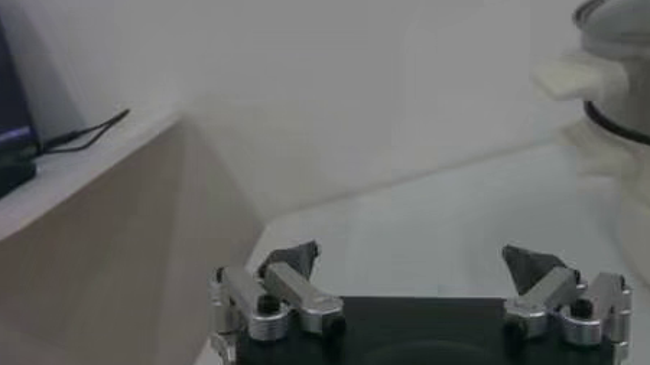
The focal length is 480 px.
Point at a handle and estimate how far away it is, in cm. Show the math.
Position in the image: (579, 75)
Endpoints: (533, 76), (627, 76)
Size in the image = 627 - 533 = 94 px
Physical size ≈ 6.6 cm
Distance from the camera = focal length × physical size / size in the image = 480 × 6.6 / 94 = 33.7 cm
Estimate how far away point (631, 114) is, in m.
0.309
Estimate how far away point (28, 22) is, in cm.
64.8
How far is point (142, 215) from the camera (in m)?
0.732
